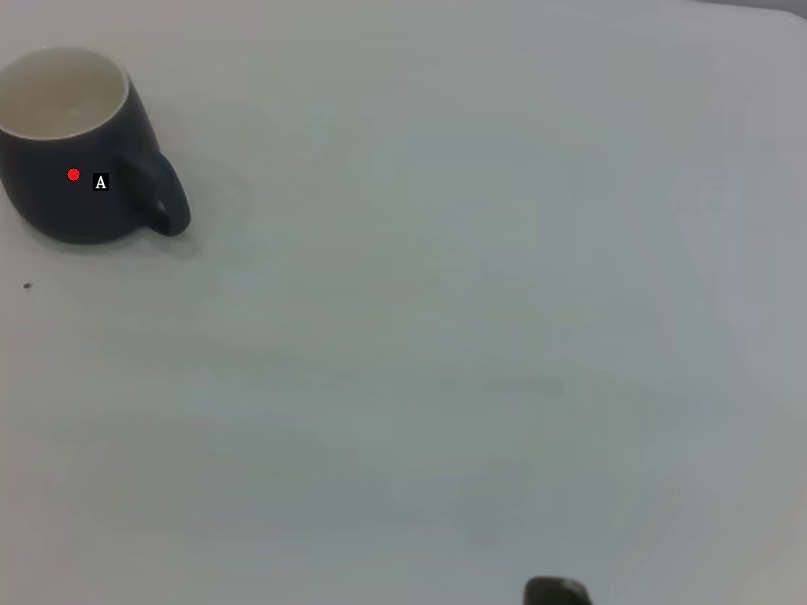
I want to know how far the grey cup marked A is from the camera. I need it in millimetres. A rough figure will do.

The grey cup marked A has a depth from the camera of 540 mm.

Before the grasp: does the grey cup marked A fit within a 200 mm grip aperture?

yes

